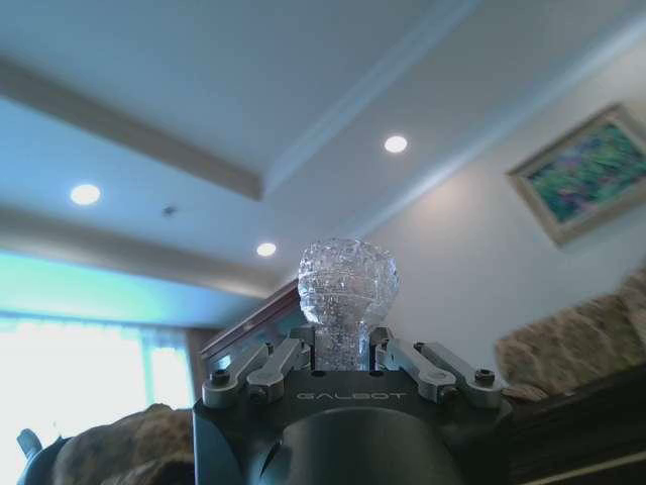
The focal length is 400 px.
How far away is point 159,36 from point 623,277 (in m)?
3.018

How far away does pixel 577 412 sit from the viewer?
605 mm

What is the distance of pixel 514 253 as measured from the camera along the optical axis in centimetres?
282.9

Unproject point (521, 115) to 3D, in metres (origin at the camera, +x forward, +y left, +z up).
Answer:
(3.028, -1.571, 1.007)

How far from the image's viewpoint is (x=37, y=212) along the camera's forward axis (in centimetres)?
272.3

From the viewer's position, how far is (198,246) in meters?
3.537

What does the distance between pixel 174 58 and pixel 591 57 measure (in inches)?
111.60

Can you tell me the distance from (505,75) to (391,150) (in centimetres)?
96.4

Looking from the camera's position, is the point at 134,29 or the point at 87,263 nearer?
the point at 134,29

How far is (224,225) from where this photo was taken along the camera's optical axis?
3398 millimetres

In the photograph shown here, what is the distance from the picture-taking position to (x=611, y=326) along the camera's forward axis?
2112 millimetres

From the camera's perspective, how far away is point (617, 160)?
8.309ft

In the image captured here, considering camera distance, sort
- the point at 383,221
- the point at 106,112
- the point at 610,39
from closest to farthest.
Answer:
the point at 106,112, the point at 610,39, the point at 383,221

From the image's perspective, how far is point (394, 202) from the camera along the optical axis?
3.600 m

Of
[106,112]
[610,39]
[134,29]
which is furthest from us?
[610,39]

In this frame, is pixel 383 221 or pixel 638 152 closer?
pixel 638 152

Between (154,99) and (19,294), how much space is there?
194.3 cm

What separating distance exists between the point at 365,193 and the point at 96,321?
9.091 feet

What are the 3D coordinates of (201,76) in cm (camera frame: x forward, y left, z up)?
(234.2, 69.6, 101.2)

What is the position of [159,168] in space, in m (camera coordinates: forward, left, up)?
(2.689, 1.079, 0.531)

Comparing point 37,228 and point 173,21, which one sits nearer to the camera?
point 173,21

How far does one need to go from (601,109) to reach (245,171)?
2554mm

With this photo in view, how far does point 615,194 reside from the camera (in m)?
2.504
